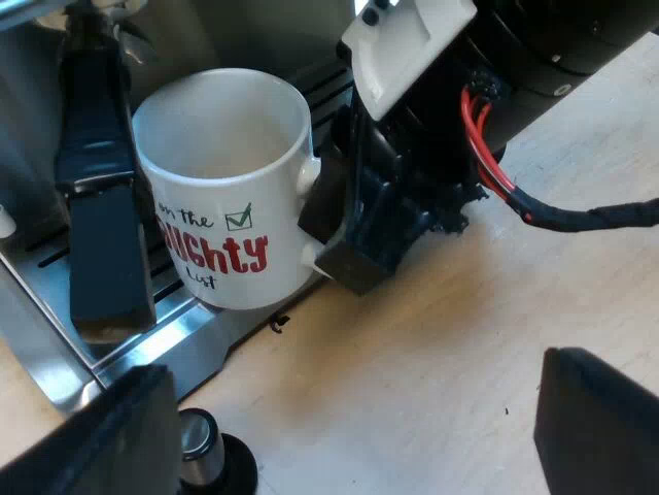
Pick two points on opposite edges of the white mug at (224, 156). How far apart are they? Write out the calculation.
Physical span ≈ 12.4 cm
Edges: (216, 69), (240, 309)
Apparent span = √((240 − 216)² + (309 − 69)²) = 241 px
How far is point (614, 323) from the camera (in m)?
0.400
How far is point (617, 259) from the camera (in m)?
0.433
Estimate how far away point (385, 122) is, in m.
0.217
